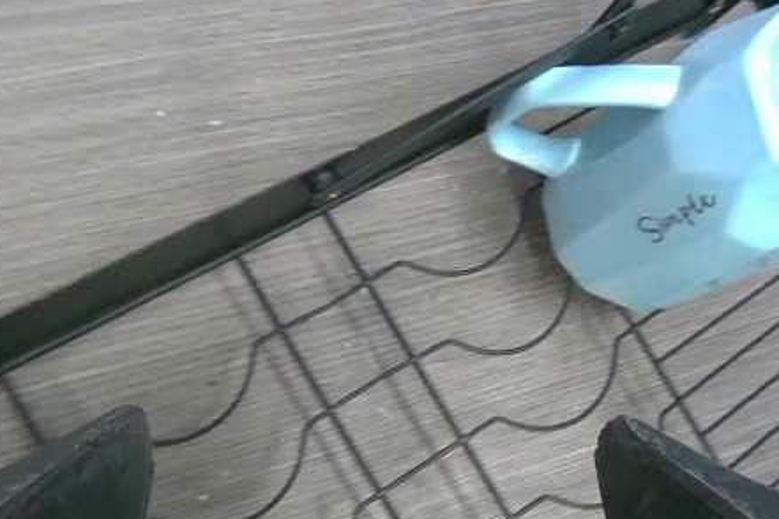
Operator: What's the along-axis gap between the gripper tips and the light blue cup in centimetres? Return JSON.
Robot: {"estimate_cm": 9.8}
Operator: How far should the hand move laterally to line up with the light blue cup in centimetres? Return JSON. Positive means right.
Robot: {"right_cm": 10.4}
